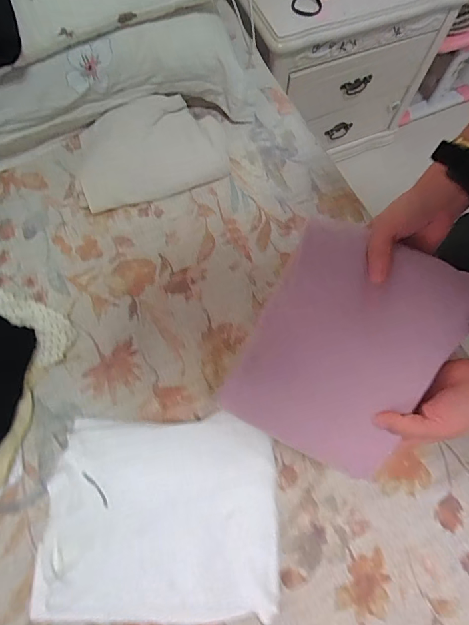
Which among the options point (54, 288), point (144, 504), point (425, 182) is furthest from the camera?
point (54, 288)

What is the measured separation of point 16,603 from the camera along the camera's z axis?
503 millimetres

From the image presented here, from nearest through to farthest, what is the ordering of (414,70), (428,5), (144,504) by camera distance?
(144,504), (428,5), (414,70)

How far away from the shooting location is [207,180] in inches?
26.29

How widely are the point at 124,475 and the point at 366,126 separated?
118.4cm

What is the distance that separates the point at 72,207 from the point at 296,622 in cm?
63.8

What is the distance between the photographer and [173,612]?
48.4 centimetres

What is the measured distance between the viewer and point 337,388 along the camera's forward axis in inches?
16.82

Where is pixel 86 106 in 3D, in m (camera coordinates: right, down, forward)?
(-0.242, -0.339, 0.620)

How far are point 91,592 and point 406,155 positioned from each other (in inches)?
61.02

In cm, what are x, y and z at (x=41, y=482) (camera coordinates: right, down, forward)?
(-24.5, 21.0, 53.9)

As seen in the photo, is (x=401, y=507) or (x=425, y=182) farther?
(x=401, y=507)

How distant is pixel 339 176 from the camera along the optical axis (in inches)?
26.84

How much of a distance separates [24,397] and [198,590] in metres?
0.306

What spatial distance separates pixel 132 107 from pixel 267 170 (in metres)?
0.256

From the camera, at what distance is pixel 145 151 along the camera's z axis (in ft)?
2.161

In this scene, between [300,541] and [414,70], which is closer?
[300,541]

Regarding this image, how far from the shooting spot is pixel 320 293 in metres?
0.402

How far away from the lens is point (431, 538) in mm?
525

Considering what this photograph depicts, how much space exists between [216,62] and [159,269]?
35.3 centimetres

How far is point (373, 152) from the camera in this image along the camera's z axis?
4.468 feet

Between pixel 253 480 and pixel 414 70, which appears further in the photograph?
pixel 414 70

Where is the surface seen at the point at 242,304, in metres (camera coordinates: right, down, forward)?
(0.012, -0.016, 0.602)
